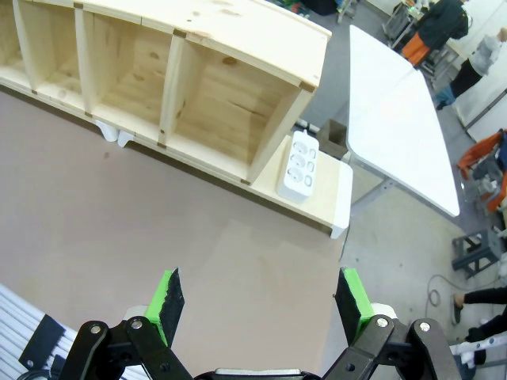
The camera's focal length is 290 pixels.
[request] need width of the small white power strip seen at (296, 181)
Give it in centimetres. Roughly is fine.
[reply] Close to 7 centimetres.
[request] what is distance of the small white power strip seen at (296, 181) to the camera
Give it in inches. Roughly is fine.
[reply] The small white power strip seen at (296, 181) sits about 24 inches away.
